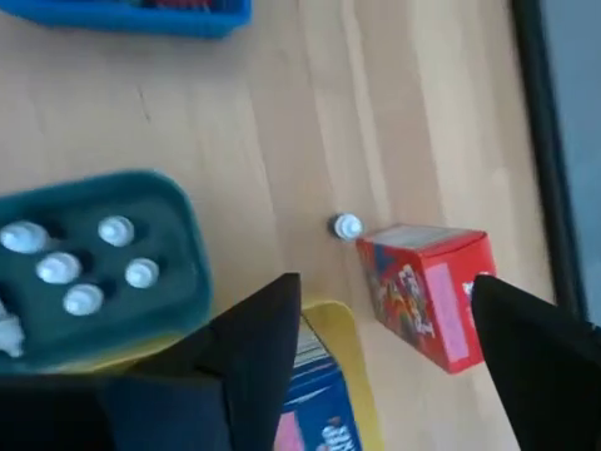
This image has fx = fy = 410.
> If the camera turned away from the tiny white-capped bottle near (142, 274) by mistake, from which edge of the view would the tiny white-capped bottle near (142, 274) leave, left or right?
left
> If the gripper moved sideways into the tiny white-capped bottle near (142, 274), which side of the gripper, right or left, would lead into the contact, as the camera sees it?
left
